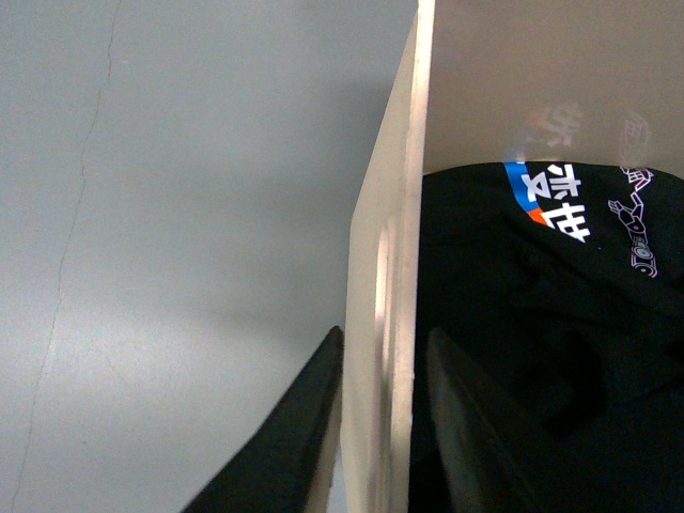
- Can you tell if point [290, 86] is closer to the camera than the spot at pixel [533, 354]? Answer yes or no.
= No.
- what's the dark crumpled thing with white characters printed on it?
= it's a piece of black fabric, maybe some clothing.
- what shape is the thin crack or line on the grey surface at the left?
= it's a long, slightly wavy line.
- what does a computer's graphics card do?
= it handles the work of drawing images and video for the screen.
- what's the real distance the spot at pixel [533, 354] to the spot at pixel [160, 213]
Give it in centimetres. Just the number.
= 25.2
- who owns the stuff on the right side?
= can't tell from the photo
